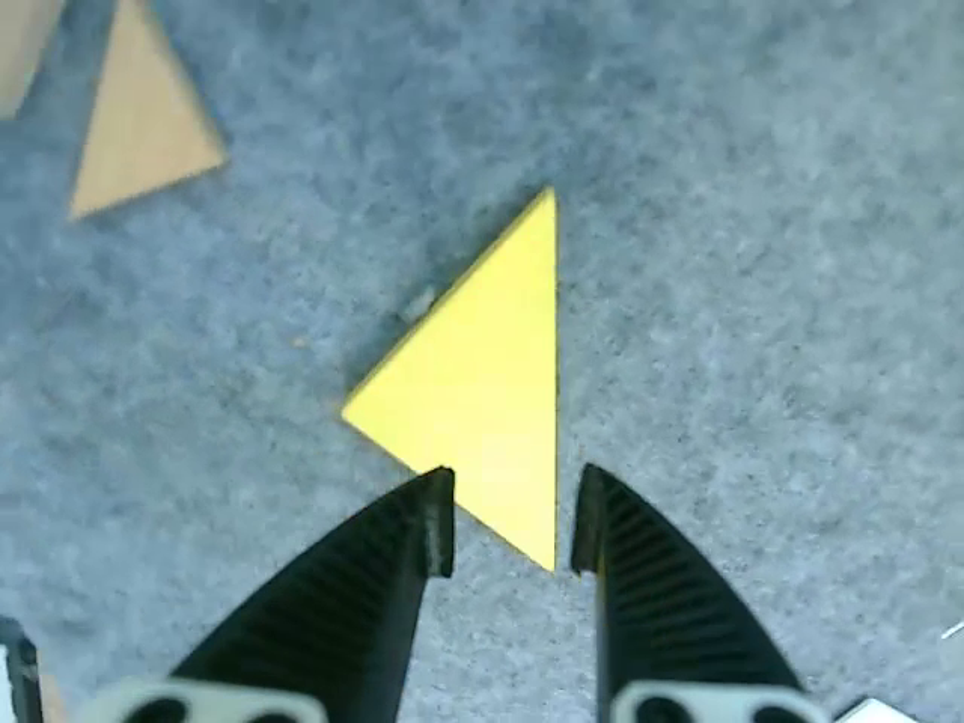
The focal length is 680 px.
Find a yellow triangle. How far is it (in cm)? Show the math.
Position in the image: (482, 363)
Edge pixels: (365, 378), (558, 380)
Size in the image = √((558 - 365)² + (380 - 378)²) = 193 px
Real size ≈ 4.4 cm
Depth = focal length × real size / size in the image = 680 × 4.4 / 193 = 15.5 cm
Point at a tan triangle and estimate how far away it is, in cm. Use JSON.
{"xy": [137, 122], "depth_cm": 13.2}
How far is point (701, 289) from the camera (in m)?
0.15
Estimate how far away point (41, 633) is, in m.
0.20
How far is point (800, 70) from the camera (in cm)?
13.4
